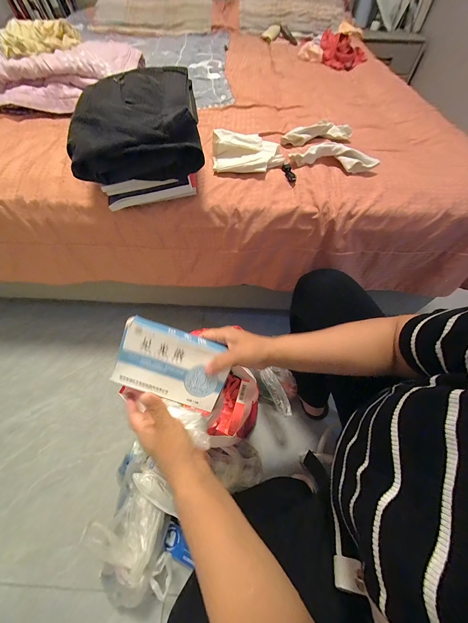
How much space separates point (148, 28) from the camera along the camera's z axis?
1454mm

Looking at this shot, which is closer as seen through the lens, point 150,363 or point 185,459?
point 185,459

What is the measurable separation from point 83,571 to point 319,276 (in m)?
0.875

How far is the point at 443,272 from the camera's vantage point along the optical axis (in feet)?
1.874

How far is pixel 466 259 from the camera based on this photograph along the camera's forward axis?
54.2 cm

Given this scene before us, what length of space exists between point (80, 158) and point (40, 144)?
1.233 ft

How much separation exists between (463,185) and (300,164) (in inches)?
13.63

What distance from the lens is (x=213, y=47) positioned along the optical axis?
123.5cm

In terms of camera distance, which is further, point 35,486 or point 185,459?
point 35,486

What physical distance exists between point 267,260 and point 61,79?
79.8 cm

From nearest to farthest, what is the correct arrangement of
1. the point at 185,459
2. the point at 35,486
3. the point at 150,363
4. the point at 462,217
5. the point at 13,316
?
the point at 185,459 < the point at 150,363 < the point at 462,217 < the point at 35,486 < the point at 13,316

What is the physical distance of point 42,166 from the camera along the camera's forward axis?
54.2 cm

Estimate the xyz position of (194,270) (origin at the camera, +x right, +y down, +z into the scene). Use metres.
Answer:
(-0.105, -0.110, 0.615)

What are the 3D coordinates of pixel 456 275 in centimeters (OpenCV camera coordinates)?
(55.2, -9.0, 57.2)

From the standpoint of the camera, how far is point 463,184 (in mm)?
494

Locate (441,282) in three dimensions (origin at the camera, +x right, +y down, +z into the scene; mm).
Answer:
(532, -75, 589)

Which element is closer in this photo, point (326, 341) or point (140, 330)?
point (140, 330)

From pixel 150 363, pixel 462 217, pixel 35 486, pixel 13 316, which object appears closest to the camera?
pixel 150 363

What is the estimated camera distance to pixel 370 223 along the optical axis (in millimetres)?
492

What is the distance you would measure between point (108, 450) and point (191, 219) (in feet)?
2.289

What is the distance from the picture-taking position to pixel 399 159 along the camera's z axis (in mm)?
561

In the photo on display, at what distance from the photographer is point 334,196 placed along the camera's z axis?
0.494 meters

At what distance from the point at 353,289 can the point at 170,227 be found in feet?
1.386
